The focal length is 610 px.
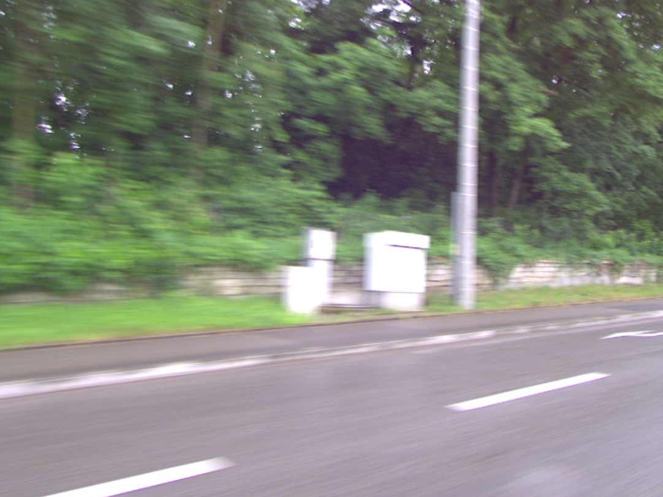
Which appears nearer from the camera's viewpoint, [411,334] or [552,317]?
[411,334]

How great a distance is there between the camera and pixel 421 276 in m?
15.8

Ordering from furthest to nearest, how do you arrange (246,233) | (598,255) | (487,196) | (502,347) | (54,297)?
(487,196)
(598,255)
(246,233)
(54,297)
(502,347)

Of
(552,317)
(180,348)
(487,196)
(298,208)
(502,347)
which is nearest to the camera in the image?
(180,348)

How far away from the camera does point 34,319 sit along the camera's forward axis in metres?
10.1

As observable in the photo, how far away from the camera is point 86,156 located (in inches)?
571

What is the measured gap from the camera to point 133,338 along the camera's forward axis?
393 inches

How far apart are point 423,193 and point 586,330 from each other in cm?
1198

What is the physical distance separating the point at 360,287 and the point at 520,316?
13.2 feet

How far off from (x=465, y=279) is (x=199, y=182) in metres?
7.43

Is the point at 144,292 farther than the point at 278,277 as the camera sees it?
No

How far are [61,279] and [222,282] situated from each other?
3435 millimetres

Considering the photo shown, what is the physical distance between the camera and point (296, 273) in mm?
13216

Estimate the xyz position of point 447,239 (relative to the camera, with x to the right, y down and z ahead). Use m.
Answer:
(3.54, -0.27, 18.72)

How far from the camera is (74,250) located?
11194 mm

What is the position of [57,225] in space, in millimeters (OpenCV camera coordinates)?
(-5224, -413, 11681)

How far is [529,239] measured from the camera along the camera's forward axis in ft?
73.9

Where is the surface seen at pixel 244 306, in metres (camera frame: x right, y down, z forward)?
(-1.77, 1.14, 12.47)

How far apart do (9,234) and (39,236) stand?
68 centimetres

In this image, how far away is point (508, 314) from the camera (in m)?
14.8

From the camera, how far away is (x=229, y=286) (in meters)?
13.5

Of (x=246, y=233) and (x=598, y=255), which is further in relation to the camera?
(x=598, y=255)

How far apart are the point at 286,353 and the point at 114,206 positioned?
5852mm
